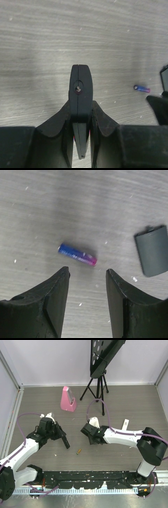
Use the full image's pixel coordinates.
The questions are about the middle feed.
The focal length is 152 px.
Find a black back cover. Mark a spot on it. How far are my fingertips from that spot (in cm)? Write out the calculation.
Where the fingertips would meet: pixel (86, 271), depth ≈ 14.9 cm
Black back cover: pixel (153, 250), depth ≈ 17.7 cm
Forward = object depth − fingertip depth = 17.7 − 14.9 = 2.8 cm
Right of the fingertips ≈ 7.8 cm
Down from the fingertips ≈ -2.1 cm
Distance = √(forward² + right² + down²) = √(2.8² + 7.8² + (-2.1)²) = 8.5 cm
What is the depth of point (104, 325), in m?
0.21
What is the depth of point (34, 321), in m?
0.06
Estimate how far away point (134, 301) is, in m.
0.07
